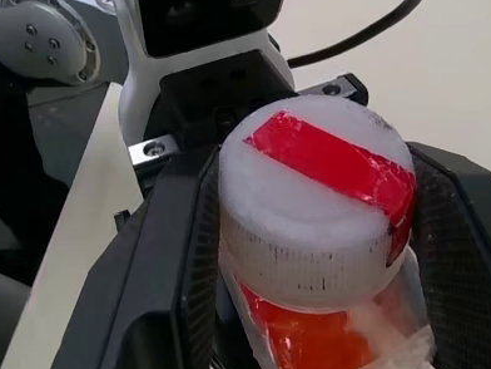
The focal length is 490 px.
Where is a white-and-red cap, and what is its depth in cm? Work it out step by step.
Pixel: (316, 185)
Opposite edges: (317, 97), (317, 310)
Apparent size = 310 - 97 = 213 px
Actual size ~ 4.0 cm
Distance = focal length * actual size / apparent size = 490 * 4.0 / 213 = 9.2 cm
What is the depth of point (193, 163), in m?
0.09
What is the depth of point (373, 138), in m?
0.09
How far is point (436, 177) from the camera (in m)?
0.08
